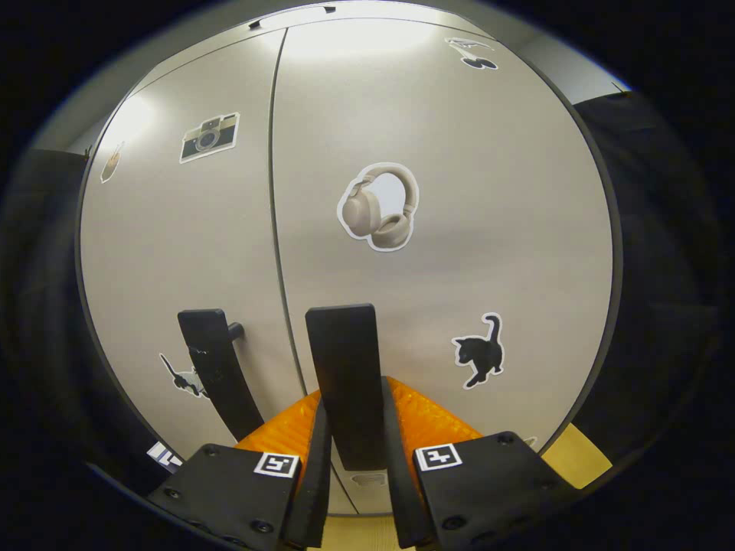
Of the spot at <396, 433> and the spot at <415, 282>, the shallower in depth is the spot at <396, 433>.
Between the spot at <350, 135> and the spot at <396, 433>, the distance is 7.0 inches.
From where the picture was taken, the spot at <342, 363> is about 4.2 inches away.
